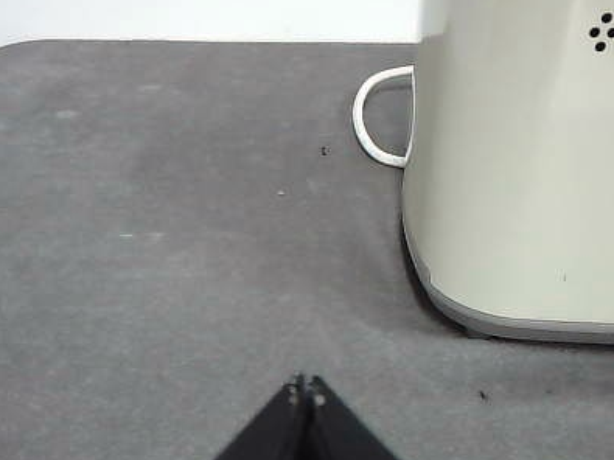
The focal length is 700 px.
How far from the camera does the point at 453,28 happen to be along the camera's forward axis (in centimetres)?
28.5

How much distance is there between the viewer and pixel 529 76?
264 millimetres

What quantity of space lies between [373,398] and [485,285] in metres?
0.072

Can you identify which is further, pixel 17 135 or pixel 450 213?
pixel 17 135

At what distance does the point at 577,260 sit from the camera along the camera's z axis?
297mm

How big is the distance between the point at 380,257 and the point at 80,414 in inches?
7.30

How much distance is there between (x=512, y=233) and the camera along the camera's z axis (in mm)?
299

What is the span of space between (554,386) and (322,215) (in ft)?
0.613

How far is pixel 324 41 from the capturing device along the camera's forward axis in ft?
2.514

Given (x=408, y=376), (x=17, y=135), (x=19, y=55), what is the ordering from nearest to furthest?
(x=408, y=376)
(x=17, y=135)
(x=19, y=55)

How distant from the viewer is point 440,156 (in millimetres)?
316

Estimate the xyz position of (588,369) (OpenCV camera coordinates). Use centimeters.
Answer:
(12.7, 6.3, 31.9)

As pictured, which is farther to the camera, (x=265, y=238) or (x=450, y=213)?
(x=265, y=238)

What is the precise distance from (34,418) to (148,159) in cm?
25.7

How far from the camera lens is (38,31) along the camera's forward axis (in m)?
0.753

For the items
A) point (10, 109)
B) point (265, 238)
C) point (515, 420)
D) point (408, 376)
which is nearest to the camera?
point (515, 420)

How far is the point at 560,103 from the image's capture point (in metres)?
0.263

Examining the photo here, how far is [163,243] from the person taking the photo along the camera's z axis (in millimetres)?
420

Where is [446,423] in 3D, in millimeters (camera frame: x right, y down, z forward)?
(59, 82, 294)

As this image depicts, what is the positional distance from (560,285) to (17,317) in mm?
263

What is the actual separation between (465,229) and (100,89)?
1.427 feet

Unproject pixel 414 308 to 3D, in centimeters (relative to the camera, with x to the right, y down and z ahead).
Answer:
(5.5, 4.1, 36.2)
